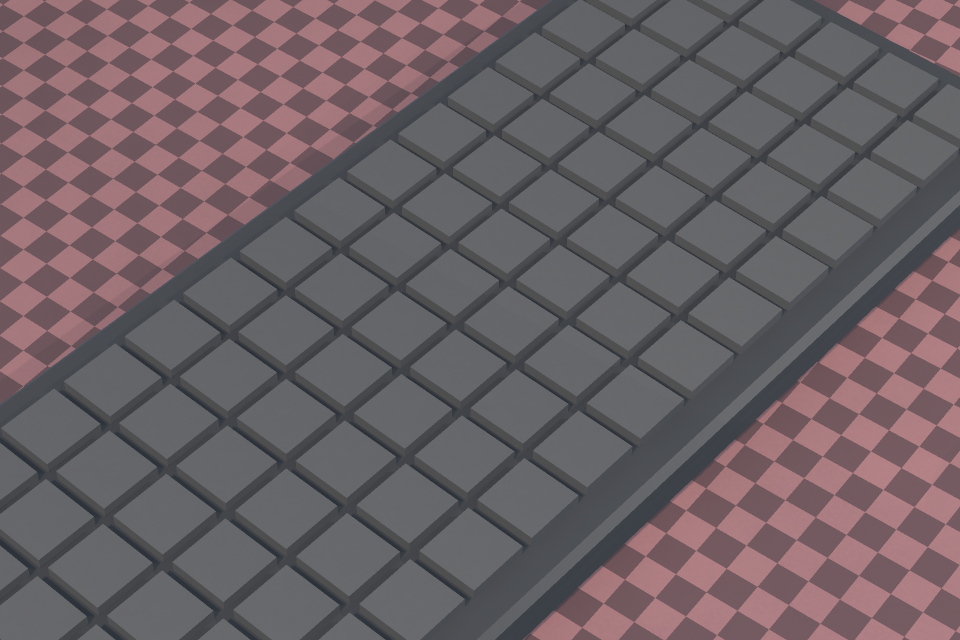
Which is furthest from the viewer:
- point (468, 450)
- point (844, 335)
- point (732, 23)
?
point (732, 23)

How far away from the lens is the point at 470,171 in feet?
1.91

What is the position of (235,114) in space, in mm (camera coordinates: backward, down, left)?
(-621, -56, 66)

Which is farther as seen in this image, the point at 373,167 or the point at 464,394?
the point at 373,167

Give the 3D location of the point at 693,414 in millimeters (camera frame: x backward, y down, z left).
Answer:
(-531, 22, -49)

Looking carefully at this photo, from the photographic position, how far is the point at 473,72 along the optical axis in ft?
2.01

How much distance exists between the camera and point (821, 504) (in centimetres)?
53.0

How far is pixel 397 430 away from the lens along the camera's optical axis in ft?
1.72

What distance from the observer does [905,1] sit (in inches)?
25.76

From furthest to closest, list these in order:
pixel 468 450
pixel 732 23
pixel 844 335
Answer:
pixel 732 23, pixel 844 335, pixel 468 450

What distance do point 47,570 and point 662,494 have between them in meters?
0.14

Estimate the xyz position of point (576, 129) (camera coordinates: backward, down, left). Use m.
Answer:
(-0.592, -0.049, -0.025)

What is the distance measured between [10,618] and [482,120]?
0.19 metres

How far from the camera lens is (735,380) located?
538 mm

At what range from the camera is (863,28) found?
2.049ft

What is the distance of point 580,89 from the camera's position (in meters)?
0.60

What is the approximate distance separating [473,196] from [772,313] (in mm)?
82

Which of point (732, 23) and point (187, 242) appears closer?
point (187, 242)

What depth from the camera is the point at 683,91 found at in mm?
602

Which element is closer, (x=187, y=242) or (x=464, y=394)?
(x=464, y=394)

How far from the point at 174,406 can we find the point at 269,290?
1.65 inches

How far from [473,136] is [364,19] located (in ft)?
0.25

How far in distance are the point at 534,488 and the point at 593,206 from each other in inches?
3.65
